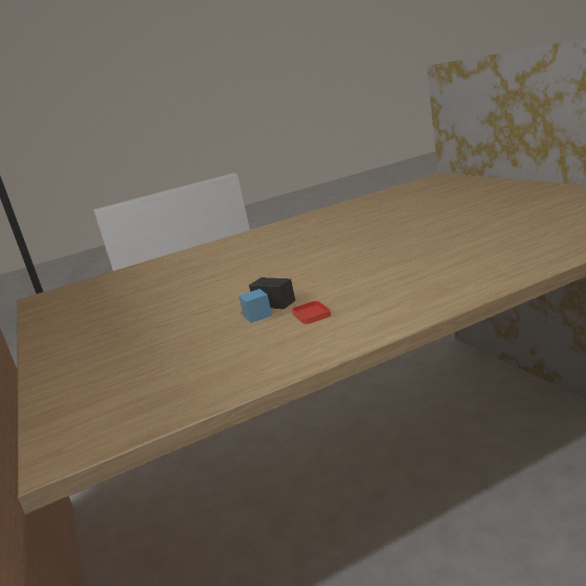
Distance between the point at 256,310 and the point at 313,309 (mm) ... 107
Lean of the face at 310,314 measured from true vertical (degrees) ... 85
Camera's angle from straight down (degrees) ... 70
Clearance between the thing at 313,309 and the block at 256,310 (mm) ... 42
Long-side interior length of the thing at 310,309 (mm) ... 65
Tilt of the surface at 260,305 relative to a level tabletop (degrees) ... 90
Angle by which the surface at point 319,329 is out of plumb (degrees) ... 90
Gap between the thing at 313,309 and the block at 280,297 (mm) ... 34
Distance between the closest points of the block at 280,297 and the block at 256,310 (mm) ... 7
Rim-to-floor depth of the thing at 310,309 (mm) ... 9
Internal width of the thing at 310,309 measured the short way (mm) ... 51
